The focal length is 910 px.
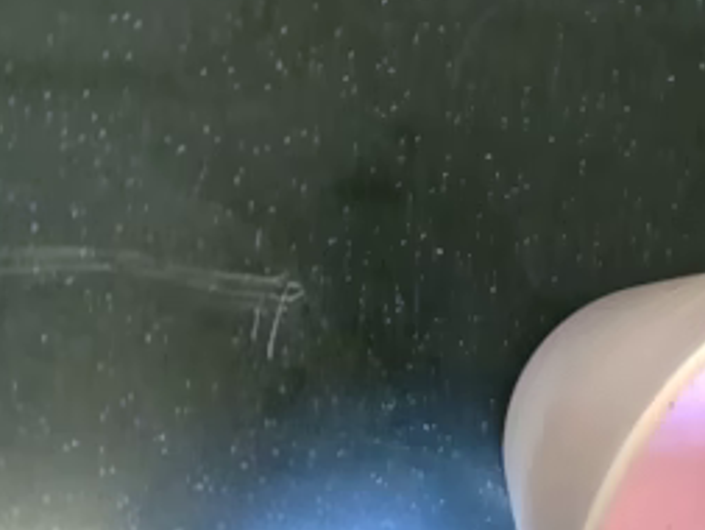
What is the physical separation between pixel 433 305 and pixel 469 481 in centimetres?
3.4

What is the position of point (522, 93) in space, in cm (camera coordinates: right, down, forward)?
(3.1, -3.1, 16.3)

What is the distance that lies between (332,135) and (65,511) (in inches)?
3.11

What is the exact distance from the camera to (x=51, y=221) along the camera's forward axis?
0.158 meters

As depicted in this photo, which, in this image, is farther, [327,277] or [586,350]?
[327,277]

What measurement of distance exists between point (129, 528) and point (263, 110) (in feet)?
0.248

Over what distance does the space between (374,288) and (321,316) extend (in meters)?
0.011

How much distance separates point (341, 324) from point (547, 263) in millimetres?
39

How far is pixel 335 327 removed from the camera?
0.531 ft

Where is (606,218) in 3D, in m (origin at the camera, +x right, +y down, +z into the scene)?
(0.048, -0.009, 0.165)

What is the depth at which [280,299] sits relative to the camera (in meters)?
0.161

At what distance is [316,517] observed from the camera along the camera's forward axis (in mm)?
163

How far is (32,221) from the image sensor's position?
15.7 cm

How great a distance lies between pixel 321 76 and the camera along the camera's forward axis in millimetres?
161

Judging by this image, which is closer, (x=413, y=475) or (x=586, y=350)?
(x=586, y=350)

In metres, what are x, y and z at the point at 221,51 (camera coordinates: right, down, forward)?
(-0.021, -0.036, 0.159)

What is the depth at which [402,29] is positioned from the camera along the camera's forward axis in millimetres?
161

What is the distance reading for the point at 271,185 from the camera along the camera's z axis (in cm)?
16.0

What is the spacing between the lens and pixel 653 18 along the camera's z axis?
6.49 inches

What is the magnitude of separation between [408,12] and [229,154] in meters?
0.040
